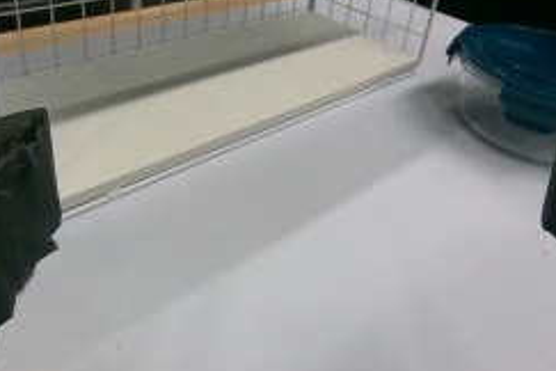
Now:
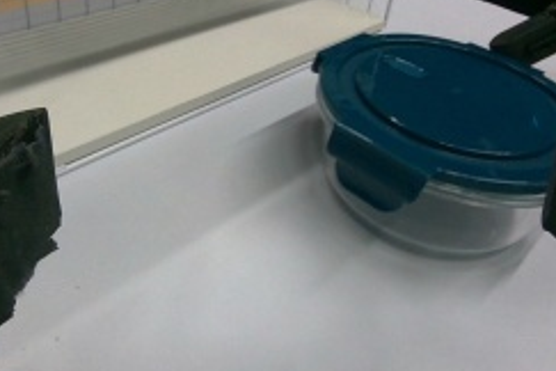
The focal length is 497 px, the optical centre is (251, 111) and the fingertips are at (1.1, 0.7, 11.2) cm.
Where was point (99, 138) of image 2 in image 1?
[151, 165]
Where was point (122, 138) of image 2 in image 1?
[171, 165]
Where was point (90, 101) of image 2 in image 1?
[141, 131]
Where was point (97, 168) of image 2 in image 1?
[149, 192]
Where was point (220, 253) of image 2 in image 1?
[270, 272]
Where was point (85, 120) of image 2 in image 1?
[137, 148]
